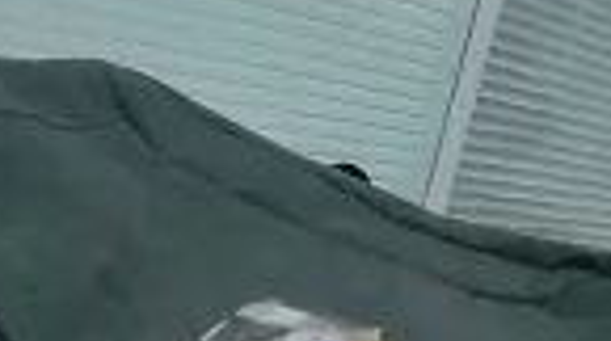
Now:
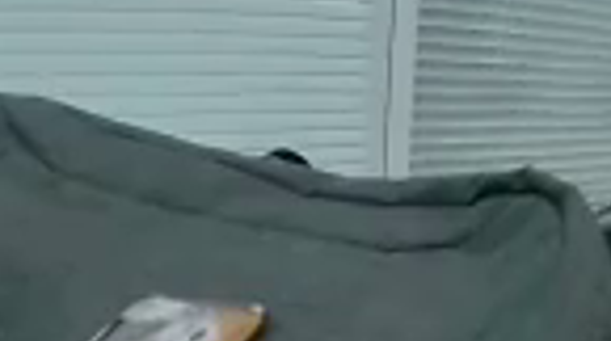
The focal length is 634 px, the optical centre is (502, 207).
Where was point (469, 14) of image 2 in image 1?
[532, 59]
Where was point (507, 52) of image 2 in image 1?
[560, 101]
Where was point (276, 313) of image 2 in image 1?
[390, 338]
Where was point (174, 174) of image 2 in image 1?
[276, 179]
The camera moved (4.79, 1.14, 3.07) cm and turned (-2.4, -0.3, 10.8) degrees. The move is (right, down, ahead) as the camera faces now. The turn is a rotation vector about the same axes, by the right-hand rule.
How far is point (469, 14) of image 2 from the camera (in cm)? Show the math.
In image 1: (532, 59)
Lens distortion: small
Corrected for the turn = (532, 59) rotated by (2.4, 0.3, -10.8) degrees = (505, 27)
Parallax in x = 505 − 469 = 36 px
Pixels from centre = 505 − 502 = 3 px
Depth = (focal length × move right − pixels from centre × move ahead) ÷ parallax = (634 × 4.79 − 3 × 3.07) ÷ 36 = (3036.86 − 9.21) ÷ 36 = 3027.65 ÷ 36 = 84.1 cm
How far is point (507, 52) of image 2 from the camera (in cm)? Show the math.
In image 1: (560, 101)
Lens distortion: small
Corrected for the turn = (560, 101) rotated by (2.4, 0.3, -10.8) degrees = (540, 64)
Parallax in x = 540 − 507 = 33 px
Pixels from centre = 540 − 502 = 38 px
Depth = (focal length × move right − pixels from centre × move ahead) ÷ parallax = (634 × 4.79 − 38 × 3.07) ÷ 33 = (3036.86 − 116.66) ÷ 33 = 2920.2 ÷ 33 = 88.5 cm
